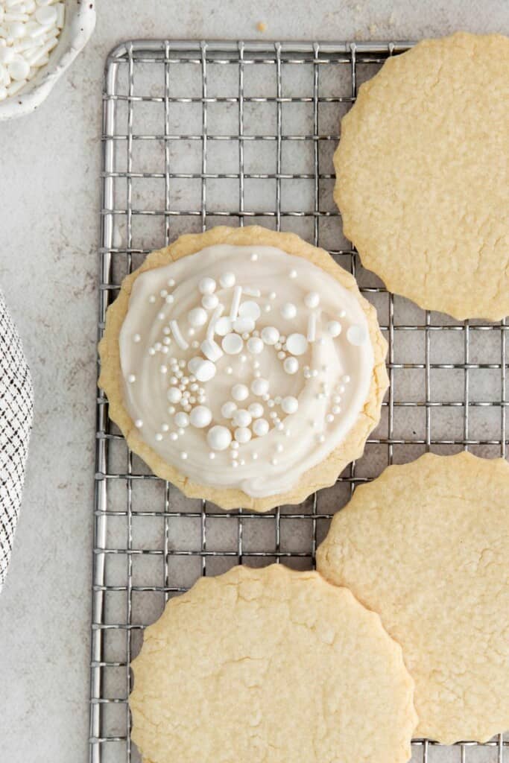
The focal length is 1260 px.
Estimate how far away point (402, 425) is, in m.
0.349
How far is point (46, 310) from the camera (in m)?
0.351
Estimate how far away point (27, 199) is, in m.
0.351
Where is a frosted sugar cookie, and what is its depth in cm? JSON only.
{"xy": [244, 366], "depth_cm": 32.8}
